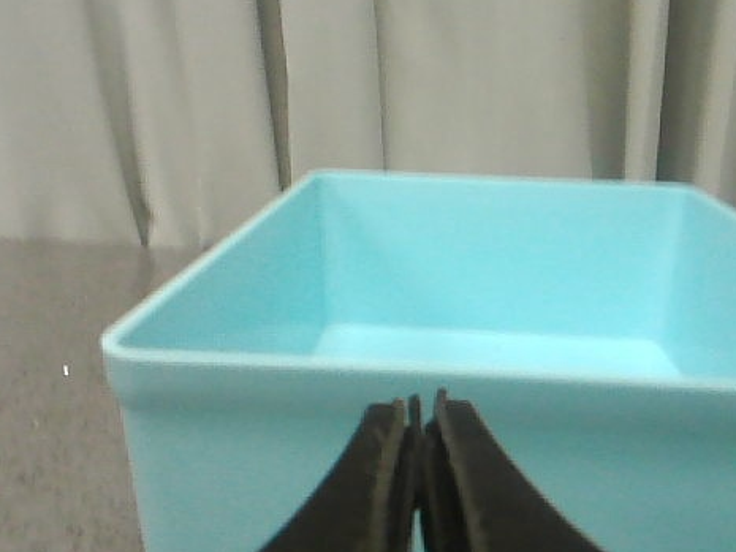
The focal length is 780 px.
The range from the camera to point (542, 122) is 61 cm.
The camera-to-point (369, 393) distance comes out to 20 cm.
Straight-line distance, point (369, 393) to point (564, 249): 31 cm.
